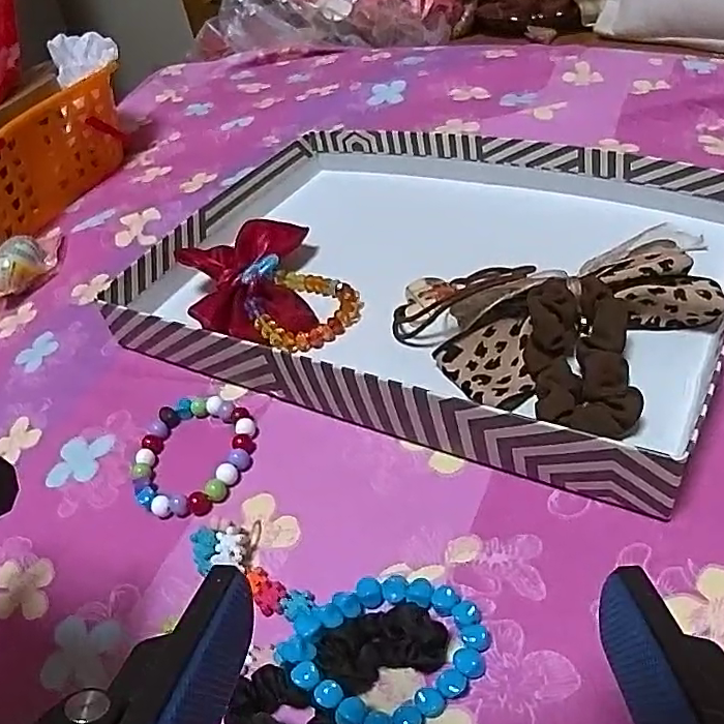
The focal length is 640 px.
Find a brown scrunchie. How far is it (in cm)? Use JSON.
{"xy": [585, 322], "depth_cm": 27.4}
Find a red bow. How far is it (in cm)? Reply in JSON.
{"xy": [241, 271], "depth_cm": 35.2}
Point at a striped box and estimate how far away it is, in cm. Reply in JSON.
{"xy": [592, 466], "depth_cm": 22.1}
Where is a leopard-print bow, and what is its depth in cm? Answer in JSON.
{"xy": [649, 271], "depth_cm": 28.0}
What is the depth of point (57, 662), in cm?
22.0
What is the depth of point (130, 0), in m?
1.285
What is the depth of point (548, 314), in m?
0.266
